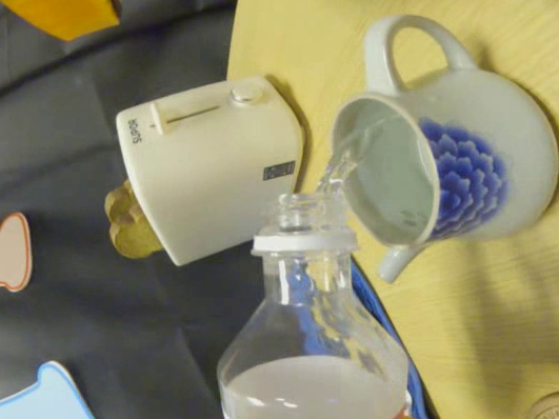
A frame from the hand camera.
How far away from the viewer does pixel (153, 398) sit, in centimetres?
34.2 cm.

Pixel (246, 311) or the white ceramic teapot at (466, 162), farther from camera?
Pixel (246, 311).

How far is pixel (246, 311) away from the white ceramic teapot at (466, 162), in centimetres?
37.2 cm.

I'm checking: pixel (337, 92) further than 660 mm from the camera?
No.

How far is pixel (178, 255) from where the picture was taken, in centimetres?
36.6 cm.

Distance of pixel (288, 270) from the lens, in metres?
0.092 m.

